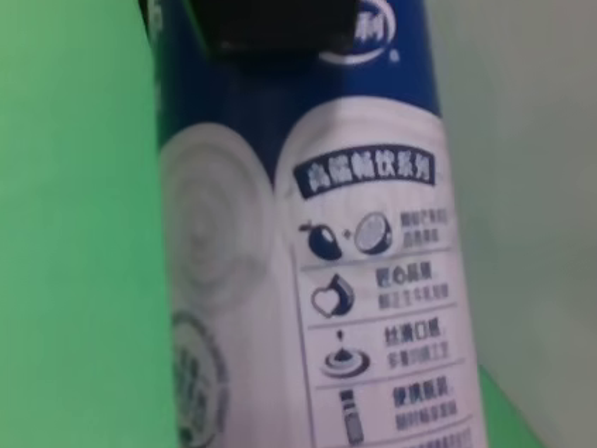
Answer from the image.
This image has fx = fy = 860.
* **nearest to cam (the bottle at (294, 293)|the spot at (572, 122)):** The bottle at (294, 293).
